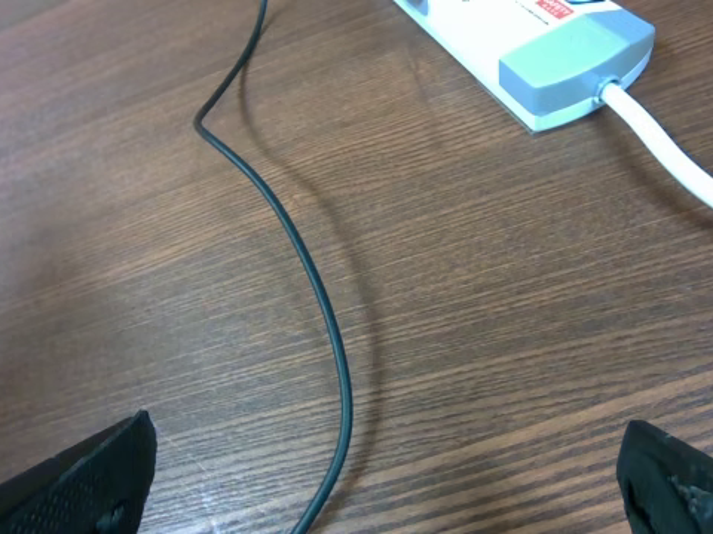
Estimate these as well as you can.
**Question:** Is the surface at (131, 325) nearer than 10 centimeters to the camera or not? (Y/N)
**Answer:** N

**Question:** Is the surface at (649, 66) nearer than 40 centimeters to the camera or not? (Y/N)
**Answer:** Y

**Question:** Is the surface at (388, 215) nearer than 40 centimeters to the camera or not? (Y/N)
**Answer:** Y

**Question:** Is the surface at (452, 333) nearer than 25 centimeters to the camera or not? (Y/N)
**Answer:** Y

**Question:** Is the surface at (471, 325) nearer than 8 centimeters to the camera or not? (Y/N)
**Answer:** N

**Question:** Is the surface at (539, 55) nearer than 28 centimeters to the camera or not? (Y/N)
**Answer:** Y

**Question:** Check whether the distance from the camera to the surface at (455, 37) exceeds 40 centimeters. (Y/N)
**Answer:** N

